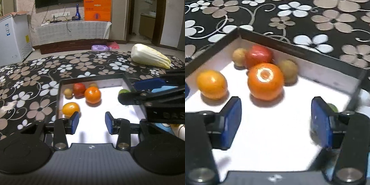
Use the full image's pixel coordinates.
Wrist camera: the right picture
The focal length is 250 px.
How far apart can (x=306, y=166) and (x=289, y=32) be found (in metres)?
0.217

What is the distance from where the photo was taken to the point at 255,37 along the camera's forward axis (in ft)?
1.002

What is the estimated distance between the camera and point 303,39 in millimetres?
357

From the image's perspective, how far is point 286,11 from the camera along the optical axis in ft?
1.360

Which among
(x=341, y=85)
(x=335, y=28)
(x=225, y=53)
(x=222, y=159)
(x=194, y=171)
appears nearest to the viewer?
(x=194, y=171)

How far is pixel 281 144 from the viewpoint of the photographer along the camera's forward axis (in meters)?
0.241

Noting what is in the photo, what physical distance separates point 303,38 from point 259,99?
139 mm

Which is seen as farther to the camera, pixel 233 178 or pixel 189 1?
pixel 189 1

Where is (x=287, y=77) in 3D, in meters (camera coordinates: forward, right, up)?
(0.285, 0.011, 0.017)

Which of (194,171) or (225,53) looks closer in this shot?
(194,171)

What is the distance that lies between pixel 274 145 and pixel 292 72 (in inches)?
3.48

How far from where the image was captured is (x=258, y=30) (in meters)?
0.381

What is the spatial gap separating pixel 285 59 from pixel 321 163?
0.145 m

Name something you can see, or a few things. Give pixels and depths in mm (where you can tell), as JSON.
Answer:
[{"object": "yellow-orange fruit", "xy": [212, 85], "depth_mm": 267}, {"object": "green fruit", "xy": [332, 107]}, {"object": "red fruit", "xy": [260, 56], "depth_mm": 289}, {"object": "black-rimmed white tray", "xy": [298, 52], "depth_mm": 280}]

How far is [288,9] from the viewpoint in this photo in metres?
0.419

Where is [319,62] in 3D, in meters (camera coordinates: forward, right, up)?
(0.271, 0.046, 0.032)

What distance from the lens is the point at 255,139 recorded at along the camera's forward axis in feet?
0.808

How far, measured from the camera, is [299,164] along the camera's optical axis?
0.736 feet
